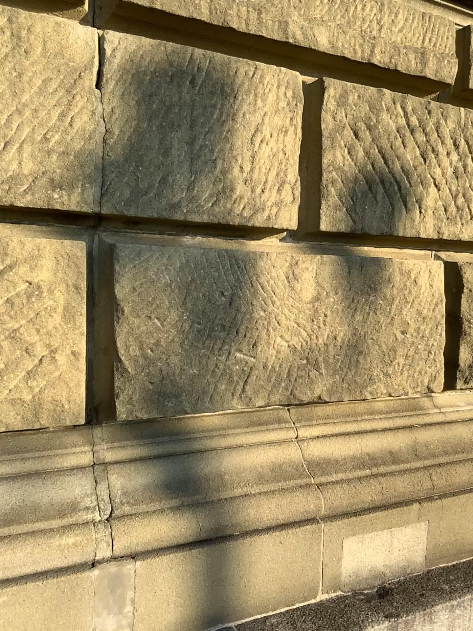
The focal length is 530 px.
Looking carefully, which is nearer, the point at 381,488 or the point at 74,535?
the point at 74,535

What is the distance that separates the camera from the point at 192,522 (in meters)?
1.30

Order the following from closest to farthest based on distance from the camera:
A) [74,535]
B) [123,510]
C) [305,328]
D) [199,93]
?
[74,535], [123,510], [199,93], [305,328]

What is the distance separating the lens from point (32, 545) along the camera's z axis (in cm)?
114

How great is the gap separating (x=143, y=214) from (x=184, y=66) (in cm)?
39

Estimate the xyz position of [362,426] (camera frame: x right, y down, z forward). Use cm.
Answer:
(41, 38, 170)

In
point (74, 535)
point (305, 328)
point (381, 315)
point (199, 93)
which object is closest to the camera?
point (74, 535)

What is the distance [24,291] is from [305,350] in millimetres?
782

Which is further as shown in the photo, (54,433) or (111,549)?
(54,433)

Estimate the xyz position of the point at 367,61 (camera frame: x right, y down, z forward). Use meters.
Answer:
(0.40, -0.75, 1.59)

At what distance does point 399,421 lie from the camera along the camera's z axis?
1.77 metres

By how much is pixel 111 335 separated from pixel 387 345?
88cm

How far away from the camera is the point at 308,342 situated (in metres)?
1.54

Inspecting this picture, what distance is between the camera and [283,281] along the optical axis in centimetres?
150

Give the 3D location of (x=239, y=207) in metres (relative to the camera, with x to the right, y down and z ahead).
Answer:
(0.01, -0.27, 1.41)

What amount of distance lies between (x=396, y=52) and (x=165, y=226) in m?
0.92

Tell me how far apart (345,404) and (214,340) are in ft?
1.84

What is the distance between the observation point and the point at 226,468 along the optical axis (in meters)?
1.43

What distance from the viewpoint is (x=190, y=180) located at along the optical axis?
1.35 m

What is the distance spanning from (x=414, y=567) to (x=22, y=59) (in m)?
1.77

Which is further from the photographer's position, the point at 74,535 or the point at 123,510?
the point at 123,510

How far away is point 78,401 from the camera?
1320 millimetres

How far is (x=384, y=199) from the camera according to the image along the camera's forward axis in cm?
162
